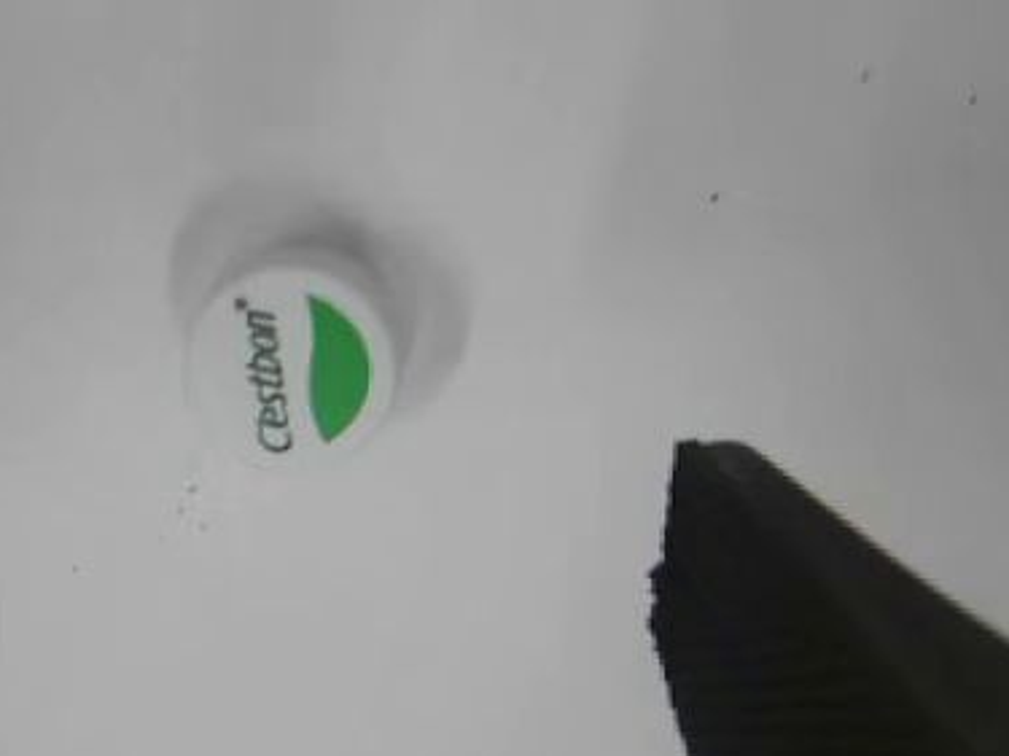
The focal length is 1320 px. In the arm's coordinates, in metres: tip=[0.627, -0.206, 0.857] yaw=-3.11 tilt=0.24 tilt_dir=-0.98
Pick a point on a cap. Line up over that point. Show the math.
Cap: pixel (291, 367)
Where the gripper would land: (377, 339)
Error right in the picture ≈ -0.013 m
Error up in the picture ≈ -0.005 m
Picture right, in the arm's axes = (cos(yaw), sin(yaw)) = (cos(-3.11), sin(-3.11)) = (-1.000, -0.032)
Picture up, in the arm's axes = (-sin(yaw), cos(yaw)) = (0.032, -1.000)
Move = error right × picture right + error up × picture up = -0.013 × (-1.000, -0.032) + (-0.005) × (0.032, -1.000) = (0.013, 0.005) m
Target = tip + move = (0.627, -0.206) + (0.013, 0.005) = (0.640, -0.201) m
Length of the move = √(0.013² + 0.005²) = 0.014 m
Lined up already (within 0.02 m)? 0.014 < 0.02, so yes
